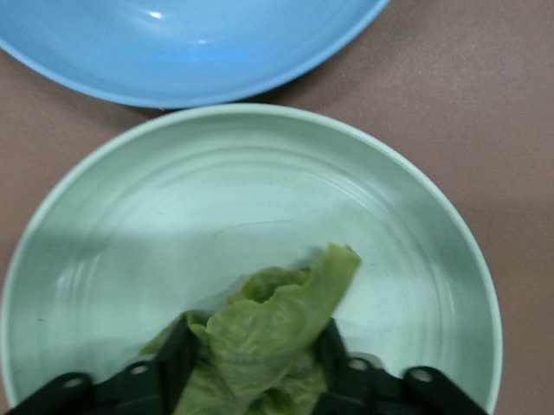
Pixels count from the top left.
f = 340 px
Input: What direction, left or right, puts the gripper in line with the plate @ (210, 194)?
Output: The answer is left.
